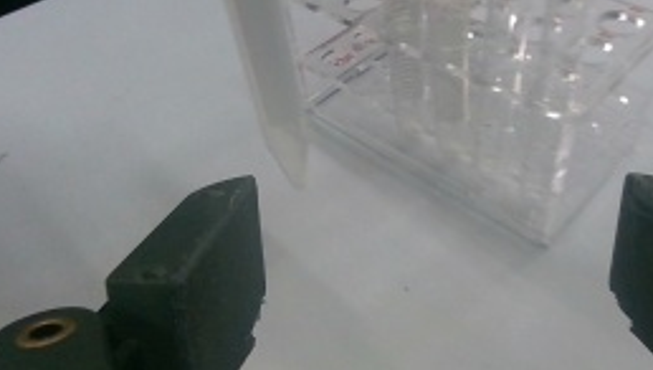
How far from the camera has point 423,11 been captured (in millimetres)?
215

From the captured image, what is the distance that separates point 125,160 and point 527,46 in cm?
21.0

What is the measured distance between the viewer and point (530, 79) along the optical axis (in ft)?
0.638

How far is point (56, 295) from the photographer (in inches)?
9.81

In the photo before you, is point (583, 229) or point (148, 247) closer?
point (148, 247)

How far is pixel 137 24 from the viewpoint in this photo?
0.402 m

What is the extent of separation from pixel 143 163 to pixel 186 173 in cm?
2.7

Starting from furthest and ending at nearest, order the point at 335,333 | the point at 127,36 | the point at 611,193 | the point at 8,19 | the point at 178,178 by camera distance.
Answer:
1. the point at 8,19
2. the point at 127,36
3. the point at 178,178
4. the point at 611,193
5. the point at 335,333

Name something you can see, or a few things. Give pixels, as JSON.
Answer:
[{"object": "clear rack", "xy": [497, 105]}]

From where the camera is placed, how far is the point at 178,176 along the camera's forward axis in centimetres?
29.0

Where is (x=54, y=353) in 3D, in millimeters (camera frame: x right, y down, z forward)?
(-31, 20, 67)

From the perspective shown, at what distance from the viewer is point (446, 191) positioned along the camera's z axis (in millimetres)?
256

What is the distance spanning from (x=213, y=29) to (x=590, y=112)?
0.274 metres

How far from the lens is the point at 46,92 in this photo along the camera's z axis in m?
0.358

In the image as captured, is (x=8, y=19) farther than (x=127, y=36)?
Yes

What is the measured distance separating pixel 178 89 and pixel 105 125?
4.5 centimetres

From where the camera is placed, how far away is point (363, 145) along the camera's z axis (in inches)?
11.27

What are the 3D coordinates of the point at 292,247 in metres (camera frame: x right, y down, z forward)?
(-0.014, 0.028, 0.247)
